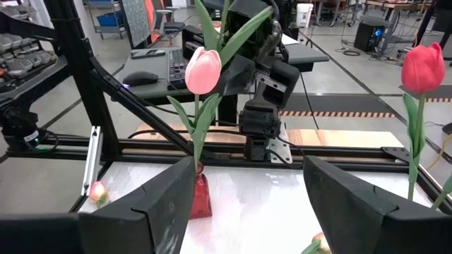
**Question:** Which is safer from a crop that removes the top part of the photo, the leaf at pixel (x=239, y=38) or the red vase?
**Answer:** The red vase.

**Question:** With +z pointing forward from the camera, does the red vase have the greater z coordinate compared with the leaf?
**Answer:** Yes.

**Question:** If you crop this photo a little at a time from the top edge, which of the red vase or the leaf gets cut off first?
**Answer:** The leaf.

**Question:** A gripper starting at the camera moves straight at a fixed speed. Which of the red vase or the leaf takes less time to reach?
**Answer:** The leaf.

